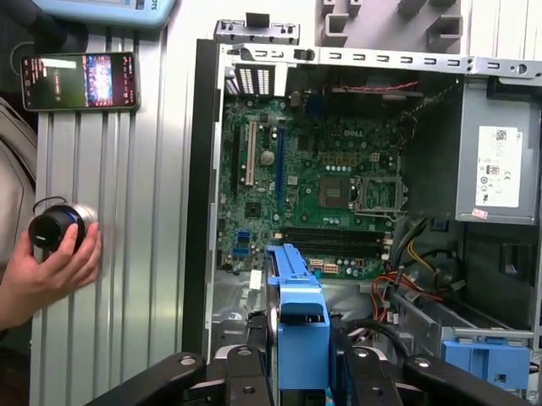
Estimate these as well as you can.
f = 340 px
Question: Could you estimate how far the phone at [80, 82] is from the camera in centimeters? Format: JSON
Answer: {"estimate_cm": 46.7}

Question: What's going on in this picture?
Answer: A gripper is holding a blue plastic part over an opened desktop computer on a ridged metal surface, with a person's hand on a small round object off to the left.

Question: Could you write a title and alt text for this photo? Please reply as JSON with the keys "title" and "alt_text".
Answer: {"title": "Robot Gripper Over an Open Computer", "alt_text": "A gripper holds a blue plastic part above an open desktop computer case with a green circuit board, while a person's hand holds a round object on the ridged metal table to the left."}

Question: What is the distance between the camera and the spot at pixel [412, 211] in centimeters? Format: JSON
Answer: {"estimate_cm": 42.5}

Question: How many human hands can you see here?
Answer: There is one human hand in view.

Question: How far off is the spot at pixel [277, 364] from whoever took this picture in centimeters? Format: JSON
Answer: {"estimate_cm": 13.4}

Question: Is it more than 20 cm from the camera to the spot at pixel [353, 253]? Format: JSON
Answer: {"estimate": true}

